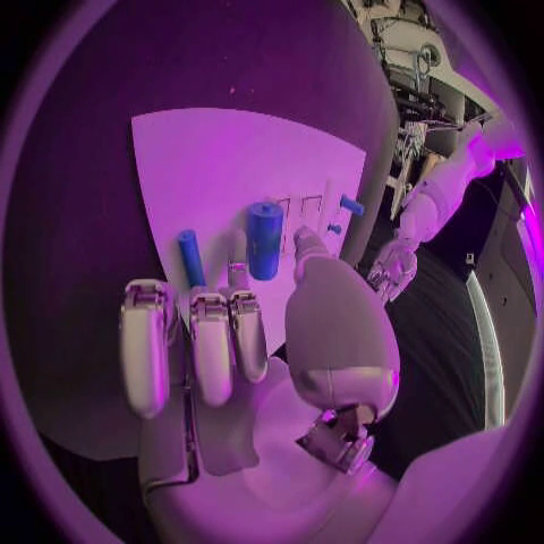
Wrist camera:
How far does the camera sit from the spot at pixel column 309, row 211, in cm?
18.3 centimetres.
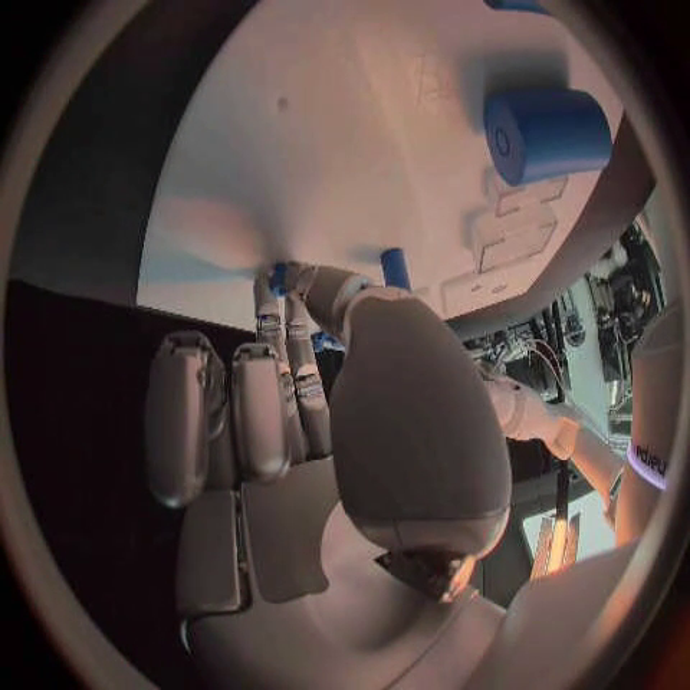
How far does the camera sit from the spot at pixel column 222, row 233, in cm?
9.1 centimetres.
